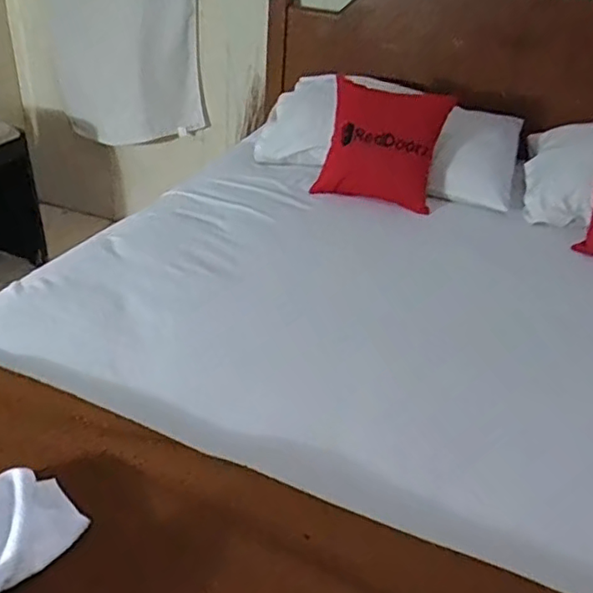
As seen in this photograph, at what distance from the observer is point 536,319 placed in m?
1.32

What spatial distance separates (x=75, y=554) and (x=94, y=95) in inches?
77.44

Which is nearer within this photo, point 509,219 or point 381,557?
point 381,557

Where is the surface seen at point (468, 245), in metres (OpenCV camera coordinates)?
(0.376, -0.110, 1.355)

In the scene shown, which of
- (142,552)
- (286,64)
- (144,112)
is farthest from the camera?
(144,112)

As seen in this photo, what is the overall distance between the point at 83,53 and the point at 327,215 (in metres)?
1.35

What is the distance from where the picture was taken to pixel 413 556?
0.62m

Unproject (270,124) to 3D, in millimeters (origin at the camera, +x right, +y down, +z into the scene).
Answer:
(-68, -447, 1619)

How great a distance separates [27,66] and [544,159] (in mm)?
1906

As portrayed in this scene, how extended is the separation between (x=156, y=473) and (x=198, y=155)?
1723mm

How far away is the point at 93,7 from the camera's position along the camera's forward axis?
208.9cm

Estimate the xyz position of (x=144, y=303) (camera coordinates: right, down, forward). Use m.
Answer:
(-0.247, 0.011, 1.006)

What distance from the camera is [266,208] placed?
4.515ft

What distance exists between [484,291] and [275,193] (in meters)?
0.51

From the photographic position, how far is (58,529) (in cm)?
59.3

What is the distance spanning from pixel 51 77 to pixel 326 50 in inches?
41.22

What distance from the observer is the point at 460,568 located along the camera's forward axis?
0.62 metres

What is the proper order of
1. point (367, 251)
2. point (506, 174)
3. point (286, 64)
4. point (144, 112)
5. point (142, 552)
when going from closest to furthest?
point (142, 552) → point (367, 251) → point (506, 174) → point (286, 64) → point (144, 112)

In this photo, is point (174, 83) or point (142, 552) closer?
point (142, 552)

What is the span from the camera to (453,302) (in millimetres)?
1290

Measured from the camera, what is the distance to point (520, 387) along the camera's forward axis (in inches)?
51.37

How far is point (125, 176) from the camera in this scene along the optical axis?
2443 mm

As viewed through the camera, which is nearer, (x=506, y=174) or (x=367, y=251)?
(x=367, y=251)
